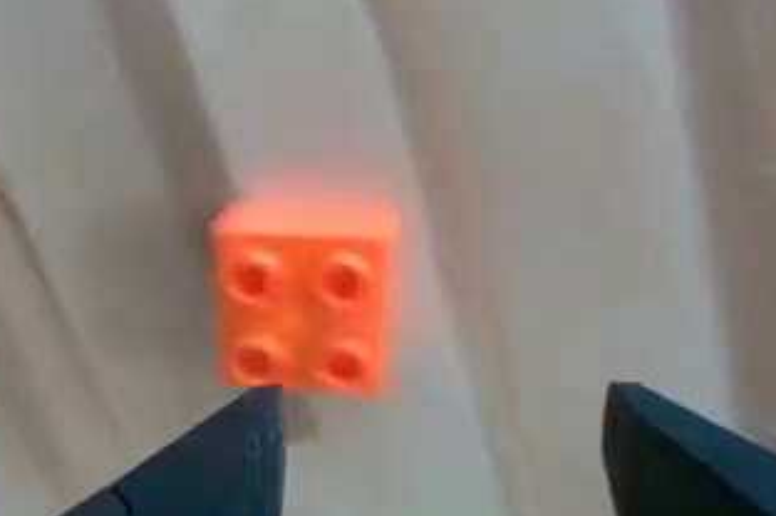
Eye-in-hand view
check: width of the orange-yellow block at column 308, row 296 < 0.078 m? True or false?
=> true
